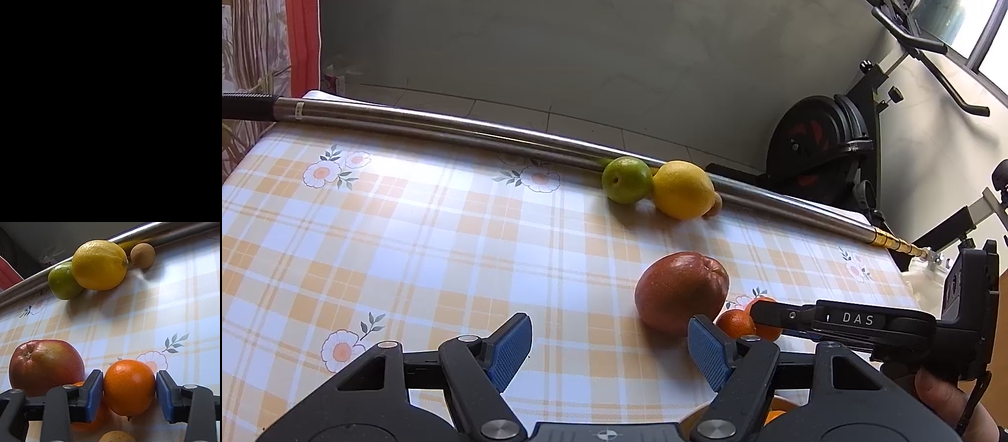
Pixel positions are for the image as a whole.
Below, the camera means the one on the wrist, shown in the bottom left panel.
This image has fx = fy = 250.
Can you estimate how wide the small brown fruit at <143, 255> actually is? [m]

Around 0.027 meters.

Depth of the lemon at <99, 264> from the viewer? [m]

Around 0.242 meters.

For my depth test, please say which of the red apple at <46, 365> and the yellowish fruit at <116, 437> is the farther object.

The red apple.

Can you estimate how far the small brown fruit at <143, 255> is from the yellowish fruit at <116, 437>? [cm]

Around 17.8 centimeters.

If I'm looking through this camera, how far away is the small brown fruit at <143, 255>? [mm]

Around 250 millimeters.

